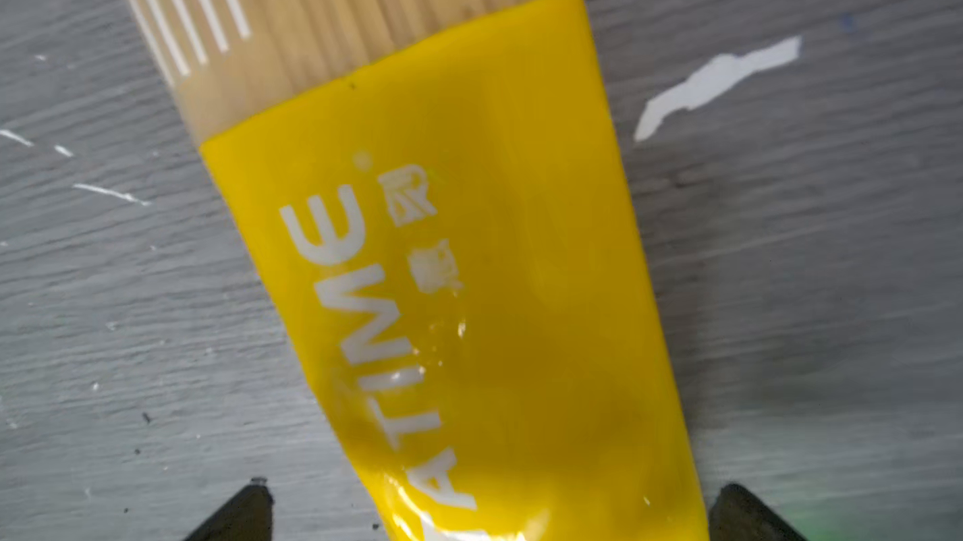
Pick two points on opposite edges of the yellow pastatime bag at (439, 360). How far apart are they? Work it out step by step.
Real span ~ 7.1 cm
Endpoints: (314, 391), (655, 309)
Apparent span = sqrt((655 - 314)**2 + (391 - 309)**2) = 351 px
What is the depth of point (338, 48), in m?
0.071
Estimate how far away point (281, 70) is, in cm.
7.4
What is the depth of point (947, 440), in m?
0.109
